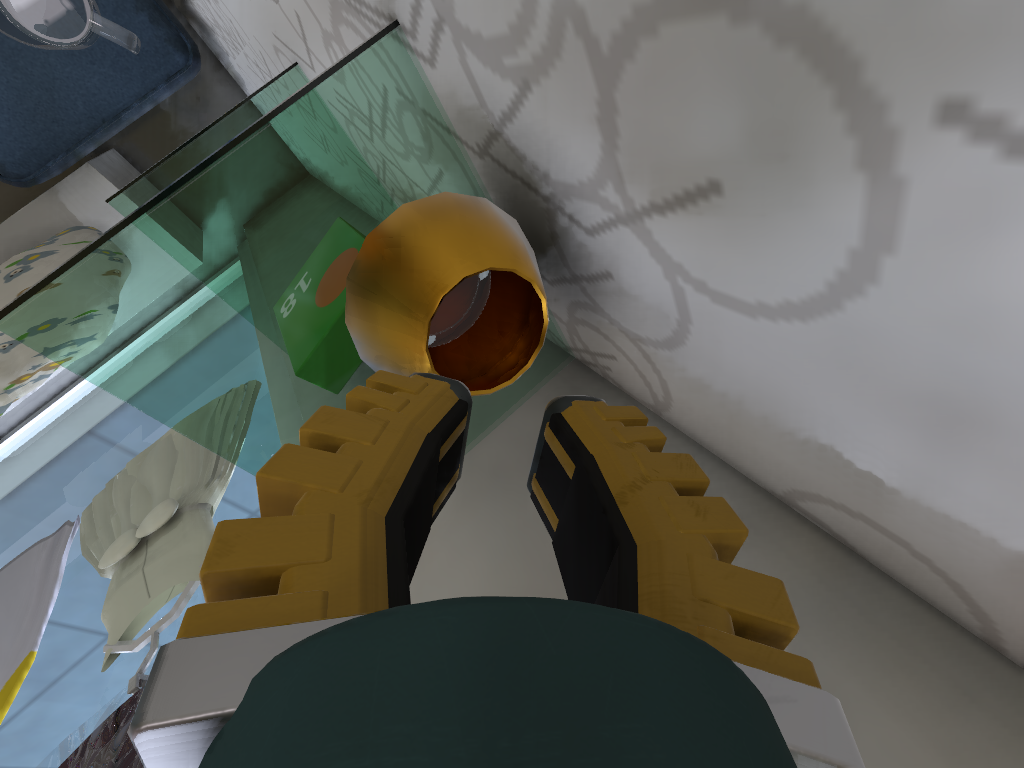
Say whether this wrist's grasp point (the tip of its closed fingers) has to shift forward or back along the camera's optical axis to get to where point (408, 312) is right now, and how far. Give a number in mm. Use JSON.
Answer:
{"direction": "forward", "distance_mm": 58}

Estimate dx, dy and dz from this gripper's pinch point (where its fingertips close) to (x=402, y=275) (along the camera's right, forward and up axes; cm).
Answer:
(-4.0, 6.0, 6.1)

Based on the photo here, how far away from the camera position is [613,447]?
0.10 m

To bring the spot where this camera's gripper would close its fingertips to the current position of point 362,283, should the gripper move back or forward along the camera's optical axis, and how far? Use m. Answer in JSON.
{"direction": "forward", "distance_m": 0.068}

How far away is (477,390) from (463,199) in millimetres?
83

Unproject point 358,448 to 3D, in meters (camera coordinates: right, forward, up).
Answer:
(-0.029, 0.085, -0.012)

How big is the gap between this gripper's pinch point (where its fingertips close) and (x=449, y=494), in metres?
0.02

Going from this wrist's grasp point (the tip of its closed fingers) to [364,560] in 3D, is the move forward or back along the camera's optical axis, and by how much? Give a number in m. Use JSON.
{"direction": "back", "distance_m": 0.052}

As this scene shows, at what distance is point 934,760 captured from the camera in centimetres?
15.0

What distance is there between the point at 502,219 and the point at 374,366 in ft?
0.29

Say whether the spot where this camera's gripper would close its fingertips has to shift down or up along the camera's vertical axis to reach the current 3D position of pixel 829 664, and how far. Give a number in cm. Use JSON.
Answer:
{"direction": "down", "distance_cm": 9.0}

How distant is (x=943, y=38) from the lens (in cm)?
6.3

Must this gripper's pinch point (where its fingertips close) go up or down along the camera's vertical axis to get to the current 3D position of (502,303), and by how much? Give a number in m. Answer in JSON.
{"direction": "up", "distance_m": 0.064}

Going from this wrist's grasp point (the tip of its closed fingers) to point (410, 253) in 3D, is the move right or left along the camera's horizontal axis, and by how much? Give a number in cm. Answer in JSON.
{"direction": "left", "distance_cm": 3.7}

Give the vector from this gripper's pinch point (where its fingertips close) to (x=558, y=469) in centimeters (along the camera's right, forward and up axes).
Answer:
(1.4, -0.7, -0.2)

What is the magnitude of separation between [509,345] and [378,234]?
9.4 cm

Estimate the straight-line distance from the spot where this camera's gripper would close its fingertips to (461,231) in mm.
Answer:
104

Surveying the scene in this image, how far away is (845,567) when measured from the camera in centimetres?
19.2

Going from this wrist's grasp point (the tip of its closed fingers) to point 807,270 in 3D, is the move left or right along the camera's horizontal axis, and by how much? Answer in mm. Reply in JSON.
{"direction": "right", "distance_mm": 74}

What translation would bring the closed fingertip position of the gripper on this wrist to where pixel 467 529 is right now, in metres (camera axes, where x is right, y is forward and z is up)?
(-0.025, 0.171, -0.073)
